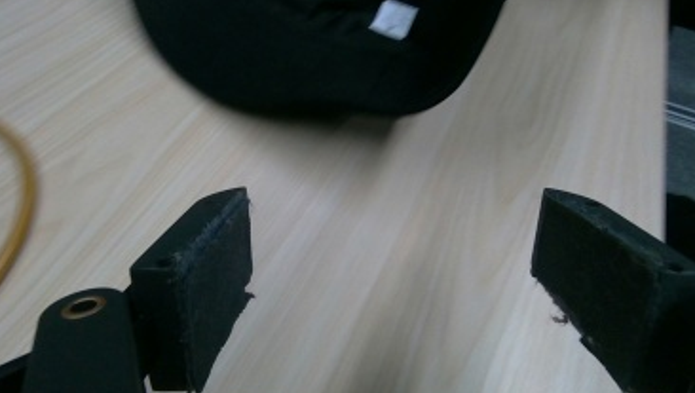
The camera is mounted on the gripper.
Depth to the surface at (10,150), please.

The camera is 193 mm from the surface at (10,150).

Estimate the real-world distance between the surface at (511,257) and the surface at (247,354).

It's about 111 mm.

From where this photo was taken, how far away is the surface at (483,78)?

The depth is 235 mm.

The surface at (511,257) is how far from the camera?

Maybe 171 mm.

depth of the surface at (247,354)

146 mm.

